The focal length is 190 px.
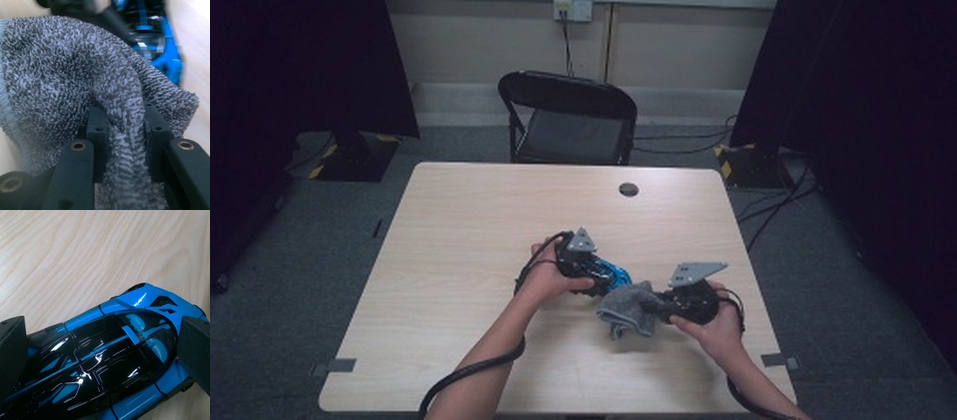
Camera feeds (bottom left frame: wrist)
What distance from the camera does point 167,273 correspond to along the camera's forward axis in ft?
0.585

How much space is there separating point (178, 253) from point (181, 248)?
1.0cm

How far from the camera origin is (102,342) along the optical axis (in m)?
0.099

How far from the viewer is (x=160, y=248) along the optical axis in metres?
0.199

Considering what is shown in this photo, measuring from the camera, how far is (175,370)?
0.095 m

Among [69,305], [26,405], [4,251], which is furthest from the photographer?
[4,251]

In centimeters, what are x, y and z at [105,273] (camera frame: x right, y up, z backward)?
(0.0, 3.7, -17.2)

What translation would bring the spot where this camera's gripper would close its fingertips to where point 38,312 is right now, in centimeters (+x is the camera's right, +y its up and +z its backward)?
(-4.9, 0.9, -2.8)

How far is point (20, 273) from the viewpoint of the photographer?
16.4 centimetres

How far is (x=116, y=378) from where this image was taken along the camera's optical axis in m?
0.091

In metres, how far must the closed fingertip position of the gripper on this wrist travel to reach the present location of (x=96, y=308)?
0.013

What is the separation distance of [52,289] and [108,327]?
7.4 cm

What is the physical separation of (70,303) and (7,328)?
77 mm

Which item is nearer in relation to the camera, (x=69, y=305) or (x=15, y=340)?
(x=15, y=340)

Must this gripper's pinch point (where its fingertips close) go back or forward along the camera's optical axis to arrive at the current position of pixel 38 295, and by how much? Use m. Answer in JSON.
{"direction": "forward", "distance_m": 0.038}

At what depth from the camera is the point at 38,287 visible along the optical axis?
15.6 cm

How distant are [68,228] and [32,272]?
2.96 inches

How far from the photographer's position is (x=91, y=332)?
0.104 m

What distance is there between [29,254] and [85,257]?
5.5cm

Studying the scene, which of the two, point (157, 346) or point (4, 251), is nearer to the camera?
point (157, 346)

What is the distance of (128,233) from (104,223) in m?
0.032

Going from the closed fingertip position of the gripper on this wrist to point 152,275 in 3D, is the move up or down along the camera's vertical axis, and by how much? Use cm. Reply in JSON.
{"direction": "up", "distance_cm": 4.3}

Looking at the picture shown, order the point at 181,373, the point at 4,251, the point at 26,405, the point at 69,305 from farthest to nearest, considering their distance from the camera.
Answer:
1. the point at 4,251
2. the point at 69,305
3. the point at 181,373
4. the point at 26,405

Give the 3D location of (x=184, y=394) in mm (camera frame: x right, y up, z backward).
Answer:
(48, -48, -119)

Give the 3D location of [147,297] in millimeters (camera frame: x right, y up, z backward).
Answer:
(26, 11, -120)

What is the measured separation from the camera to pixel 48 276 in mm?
164
